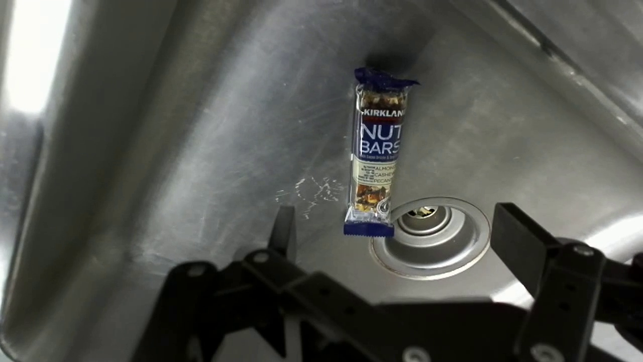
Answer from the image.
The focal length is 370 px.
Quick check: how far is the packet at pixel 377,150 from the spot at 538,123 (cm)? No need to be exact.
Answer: Approximately 12 centimeters
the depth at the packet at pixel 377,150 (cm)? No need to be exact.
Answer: Approximately 27 centimeters
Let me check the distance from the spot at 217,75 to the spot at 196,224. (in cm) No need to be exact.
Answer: Approximately 15 centimeters
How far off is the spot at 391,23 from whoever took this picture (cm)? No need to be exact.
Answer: Approximately 23 centimeters
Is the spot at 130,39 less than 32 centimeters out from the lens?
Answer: Yep
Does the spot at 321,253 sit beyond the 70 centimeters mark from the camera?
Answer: Nope
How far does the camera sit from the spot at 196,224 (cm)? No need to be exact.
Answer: Approximately 34 centimeters
